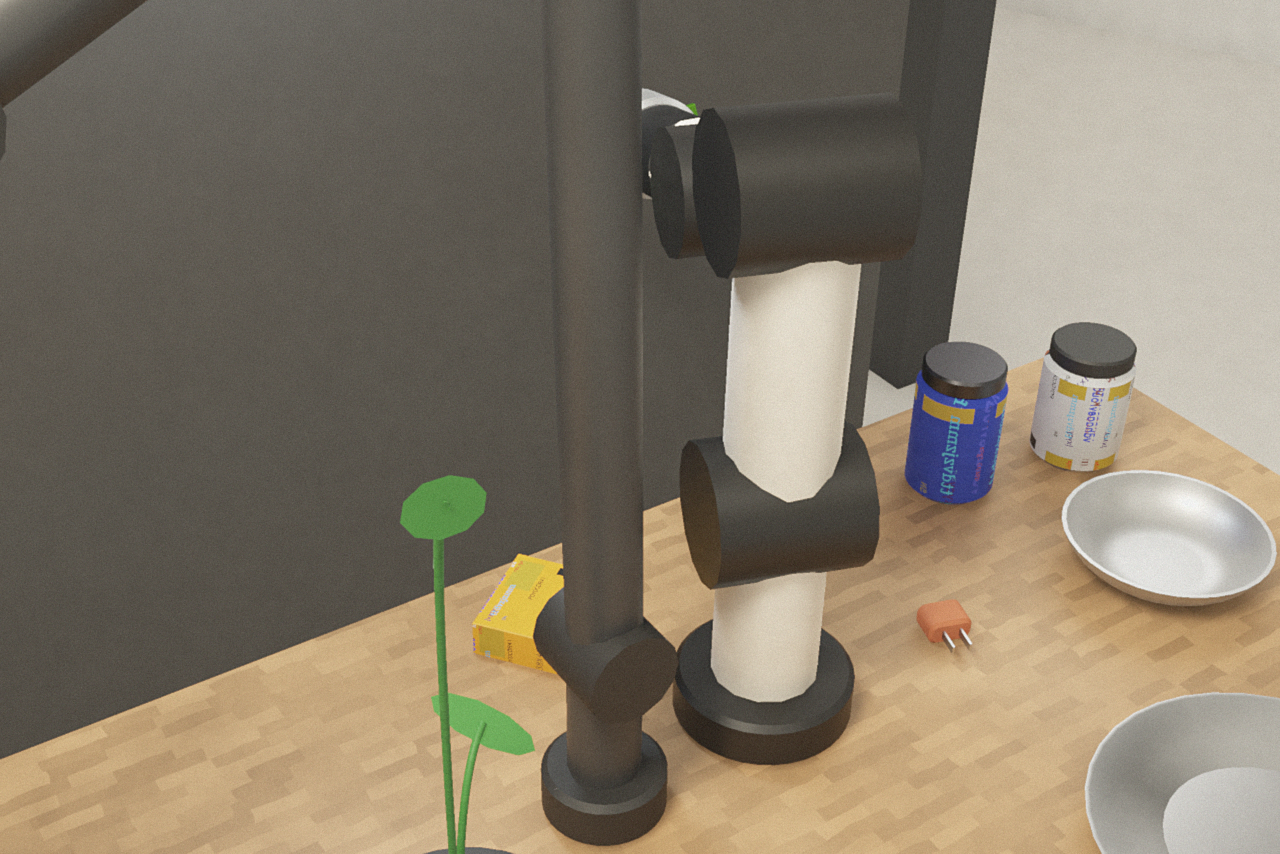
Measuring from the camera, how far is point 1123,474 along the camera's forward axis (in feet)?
4.115

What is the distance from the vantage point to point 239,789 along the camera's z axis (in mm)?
1016

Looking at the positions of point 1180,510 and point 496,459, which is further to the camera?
point 496,459

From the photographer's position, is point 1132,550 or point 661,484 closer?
point 1132,550

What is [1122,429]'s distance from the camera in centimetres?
130.2

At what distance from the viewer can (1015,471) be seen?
131.3 cm

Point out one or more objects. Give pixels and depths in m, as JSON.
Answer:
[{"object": "bowl", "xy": [1168, 537], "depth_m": 1.237}]

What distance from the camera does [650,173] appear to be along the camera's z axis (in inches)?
45.05

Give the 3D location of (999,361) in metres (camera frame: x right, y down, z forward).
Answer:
(0.272, -0.050, 1.236)

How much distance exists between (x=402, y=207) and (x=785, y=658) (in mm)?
529

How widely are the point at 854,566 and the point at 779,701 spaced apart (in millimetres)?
108

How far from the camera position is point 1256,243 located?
10.851ft

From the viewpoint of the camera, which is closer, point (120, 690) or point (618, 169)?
point (618, 169)

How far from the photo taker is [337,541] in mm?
1458

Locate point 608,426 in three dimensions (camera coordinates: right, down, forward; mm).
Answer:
(-16, 0, 826)

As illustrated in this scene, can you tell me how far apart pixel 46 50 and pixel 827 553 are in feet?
1.777

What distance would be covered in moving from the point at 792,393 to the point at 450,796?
314mm

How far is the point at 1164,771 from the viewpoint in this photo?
1.030m
